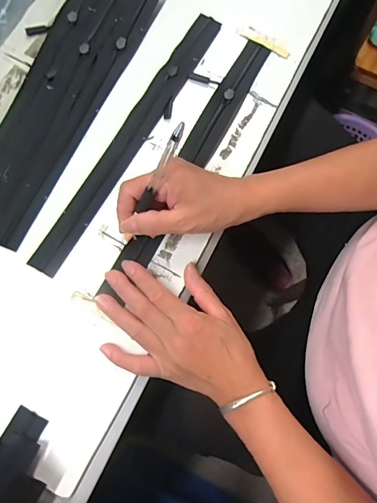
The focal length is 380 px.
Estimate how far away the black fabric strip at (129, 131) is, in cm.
41.7
